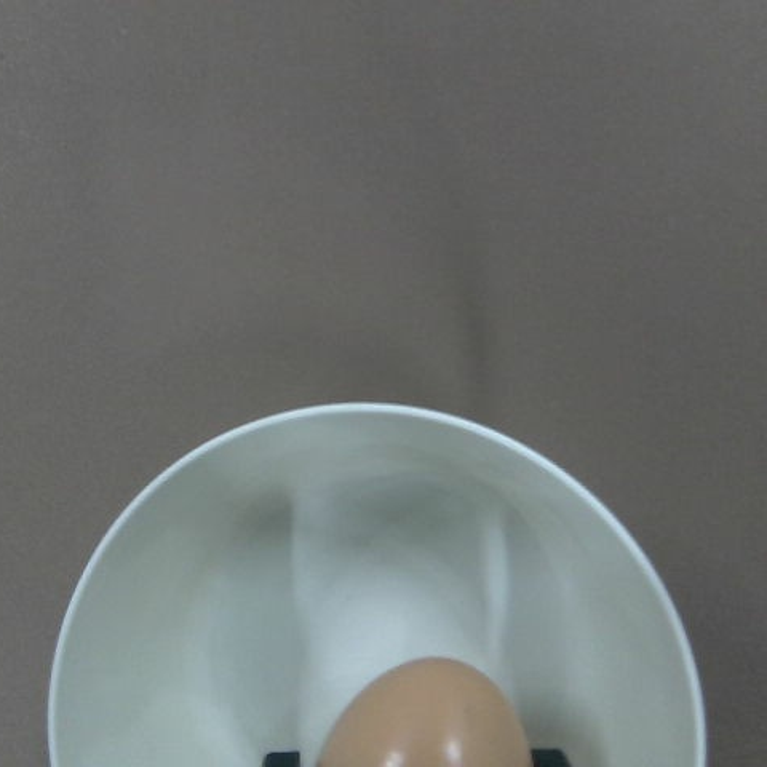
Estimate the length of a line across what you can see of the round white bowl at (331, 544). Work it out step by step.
Actual span: about 12.1 cm
Edge pixels: (77, 585), (662, 585)
Span in pixels = 662 - 77 = 585 px
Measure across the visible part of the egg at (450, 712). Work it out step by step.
Actual span: about 3.7 cm
Edge pixels: (342, 712), (515, 712)
Span in pixels = 515 - 342 = 173 px
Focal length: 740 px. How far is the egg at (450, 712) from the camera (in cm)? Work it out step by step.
Depth = focal length * actual span / span in pixels = 740 * 3.7 / 173 = 15.8 cm
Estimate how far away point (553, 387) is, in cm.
18.0
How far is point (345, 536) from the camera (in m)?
0.177
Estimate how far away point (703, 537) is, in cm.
17.5
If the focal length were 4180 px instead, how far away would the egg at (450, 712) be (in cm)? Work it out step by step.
Depth = focal length * actual span / span in pixels = 4180 * 3.7 / 173 = 89.4 cm
